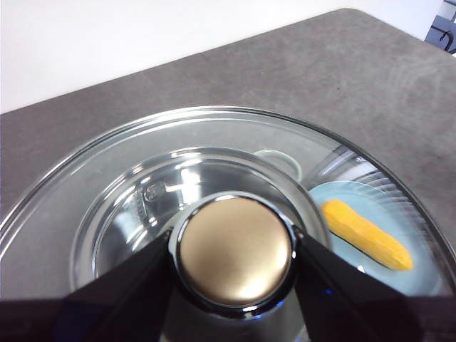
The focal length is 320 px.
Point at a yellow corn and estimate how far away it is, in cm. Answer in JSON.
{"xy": [345, 222], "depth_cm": 45.3}
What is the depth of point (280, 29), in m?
0.880
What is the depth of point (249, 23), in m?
0.824
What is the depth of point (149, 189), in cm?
19.1
